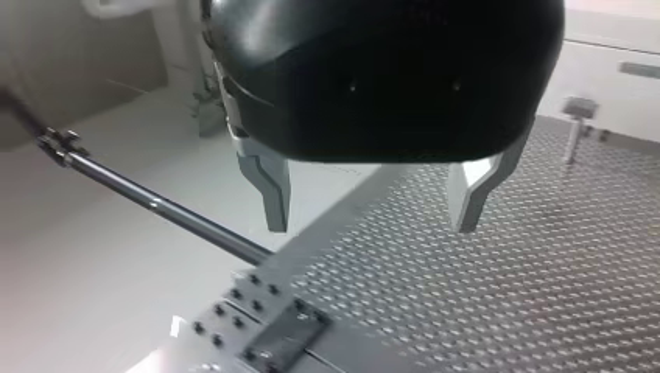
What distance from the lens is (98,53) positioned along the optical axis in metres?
2.560

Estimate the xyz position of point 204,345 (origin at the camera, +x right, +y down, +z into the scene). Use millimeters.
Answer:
(-138, 153, 500)

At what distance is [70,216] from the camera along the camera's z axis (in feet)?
6.911

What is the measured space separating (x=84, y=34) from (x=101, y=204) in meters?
0.949

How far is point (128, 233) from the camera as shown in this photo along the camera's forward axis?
2.009m

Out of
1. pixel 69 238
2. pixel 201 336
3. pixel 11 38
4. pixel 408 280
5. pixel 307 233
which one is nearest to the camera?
pixel 201 336

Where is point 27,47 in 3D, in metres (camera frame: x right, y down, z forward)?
(-1.488, -0.744, 2.284)

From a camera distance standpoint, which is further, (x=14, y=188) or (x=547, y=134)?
(x=14, y=188)

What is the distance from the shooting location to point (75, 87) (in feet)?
8.355

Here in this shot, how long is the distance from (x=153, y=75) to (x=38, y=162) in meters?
0.812

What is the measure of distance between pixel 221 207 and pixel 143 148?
0.739 m

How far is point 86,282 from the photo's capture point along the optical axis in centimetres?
178.2

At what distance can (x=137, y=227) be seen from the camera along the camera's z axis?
204.1cm

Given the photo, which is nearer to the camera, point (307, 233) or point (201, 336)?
point (201, 336)

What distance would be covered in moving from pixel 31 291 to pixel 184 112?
142.3 centimetres

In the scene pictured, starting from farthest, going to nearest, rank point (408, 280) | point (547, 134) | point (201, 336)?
point (547, 134) → point (408, 280) → point (201, 336)

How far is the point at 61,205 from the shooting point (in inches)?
85.53

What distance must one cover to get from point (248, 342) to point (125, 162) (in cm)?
214.8

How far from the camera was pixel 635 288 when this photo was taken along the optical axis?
56.2cm

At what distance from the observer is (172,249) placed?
192.5 centimetres

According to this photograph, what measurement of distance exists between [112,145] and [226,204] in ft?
2.902

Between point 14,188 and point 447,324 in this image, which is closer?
point 447,324

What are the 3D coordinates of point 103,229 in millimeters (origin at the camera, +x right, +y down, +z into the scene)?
(-994, 121, 2037)
